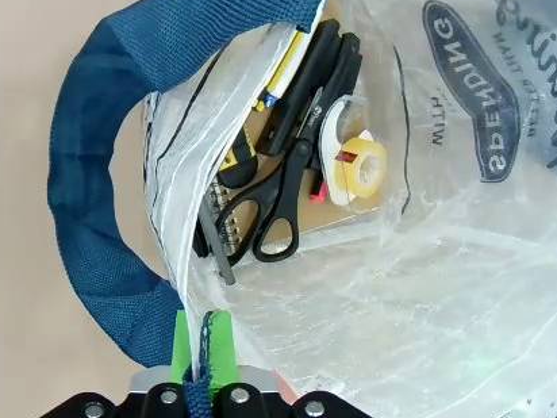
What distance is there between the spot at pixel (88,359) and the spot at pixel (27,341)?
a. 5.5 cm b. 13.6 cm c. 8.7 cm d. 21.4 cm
a.
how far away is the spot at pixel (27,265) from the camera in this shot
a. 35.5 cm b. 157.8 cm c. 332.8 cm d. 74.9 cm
a.
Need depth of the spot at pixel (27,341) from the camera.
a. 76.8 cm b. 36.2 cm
b.
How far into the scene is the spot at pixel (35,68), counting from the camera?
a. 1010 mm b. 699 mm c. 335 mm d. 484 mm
c.
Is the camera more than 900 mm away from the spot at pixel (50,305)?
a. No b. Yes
a.
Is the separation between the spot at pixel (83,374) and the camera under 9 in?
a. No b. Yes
a.
